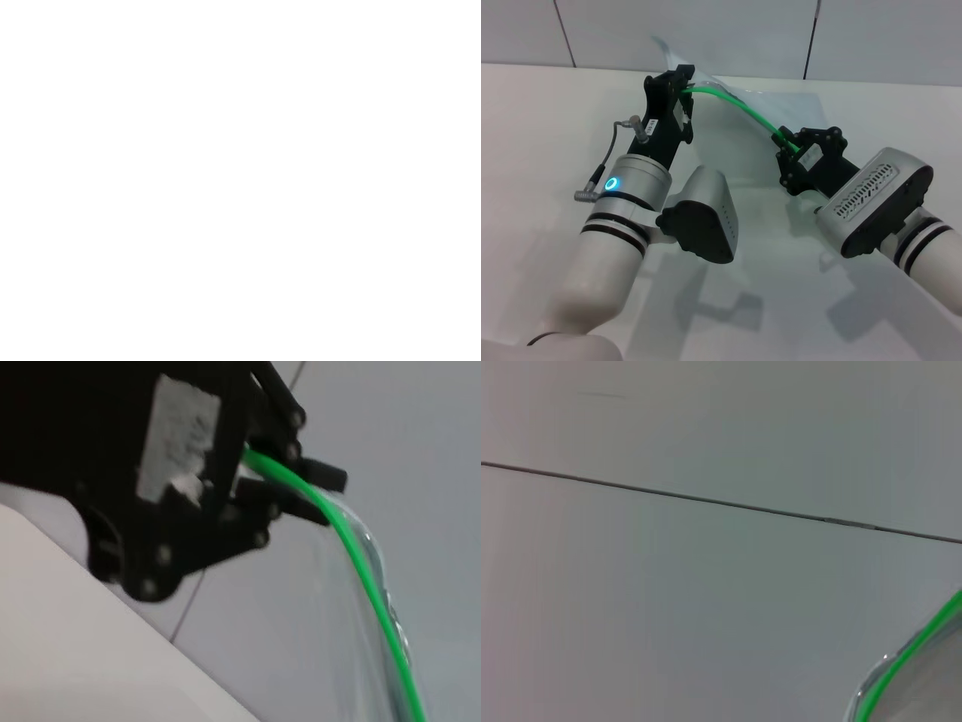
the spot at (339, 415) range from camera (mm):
536
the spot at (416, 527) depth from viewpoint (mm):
482
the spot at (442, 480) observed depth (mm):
473
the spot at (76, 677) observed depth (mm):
495
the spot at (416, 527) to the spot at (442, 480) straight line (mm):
37
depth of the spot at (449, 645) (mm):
455
